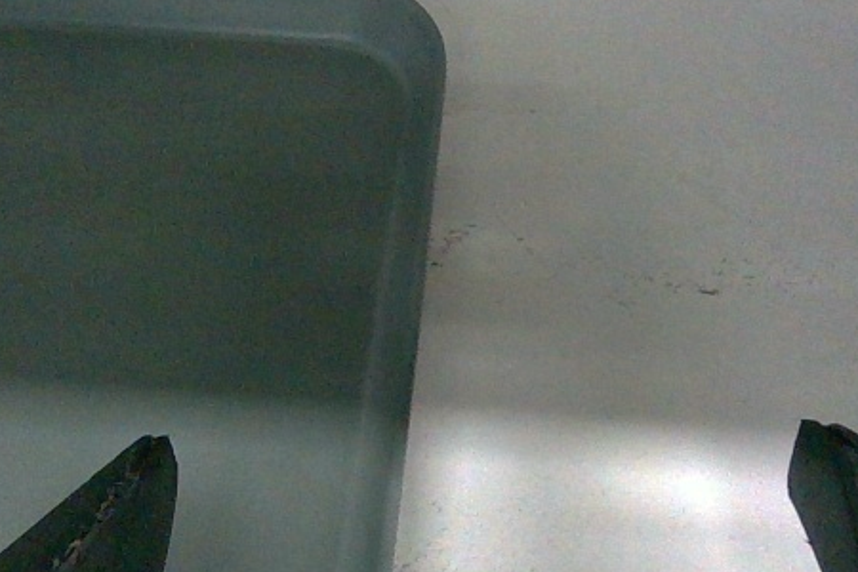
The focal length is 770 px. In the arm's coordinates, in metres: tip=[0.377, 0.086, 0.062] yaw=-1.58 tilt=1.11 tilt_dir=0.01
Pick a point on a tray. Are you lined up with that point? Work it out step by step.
Tray: at (75, 193)
Where the gripper would land if lowered vertically: (472, 538)
Offset right in the picture ≈ -0.091 m
Offset up in the picture ≈ 0.078 m
Picture right, in the arm's axes = (cos(yaw), sin(yaw)) = (cos(-1.58), sin(-1.58)) = (-0.009, -1.000)
Picture up, in the arm's axes = (-sin(yaw), cos(yaw)) = (1.000, -0.009)
Move = offset right × picture right + offset up × picture up = -0.091 × (-0.009, -1.000) + 0.078 × (1.000, -0.009) = (0.079, 0.090) m
New position = tip + move = (0.377, 0.086) + (0.079, 0.090) = (0.456, 0.176) m
Distance to move = √(0.079² + 0.090²) = 0.120 m
Lined up (within 0.02 m)? 0.120 ≥ 0.02, so no
